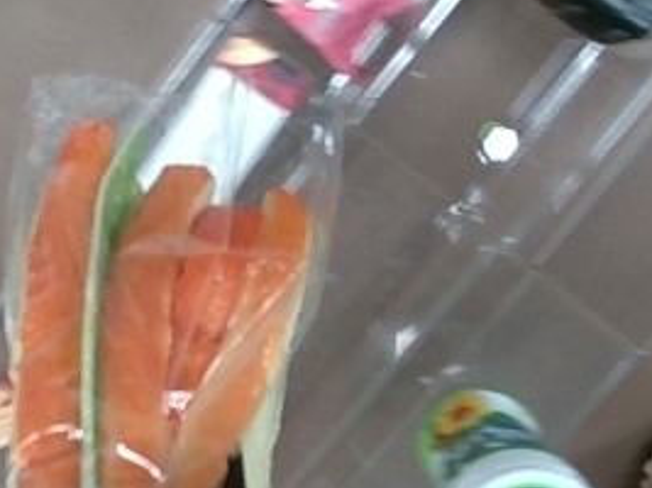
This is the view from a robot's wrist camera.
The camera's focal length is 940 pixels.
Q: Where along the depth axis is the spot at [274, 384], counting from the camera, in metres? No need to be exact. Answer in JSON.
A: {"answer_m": 0.14}
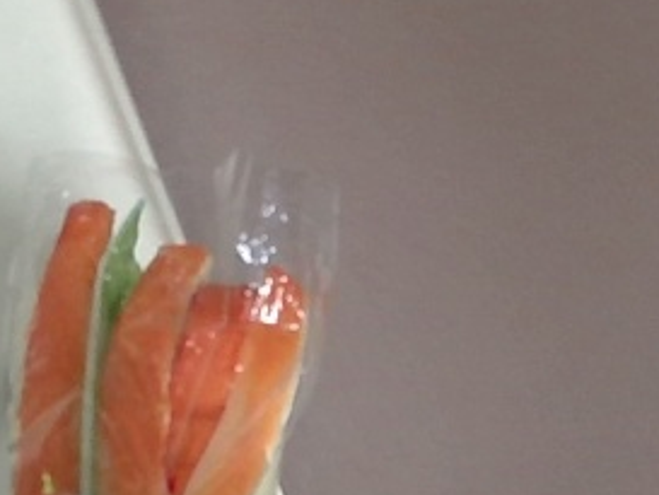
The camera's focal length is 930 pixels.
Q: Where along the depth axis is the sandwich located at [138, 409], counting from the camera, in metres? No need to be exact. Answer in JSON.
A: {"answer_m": 0.13}
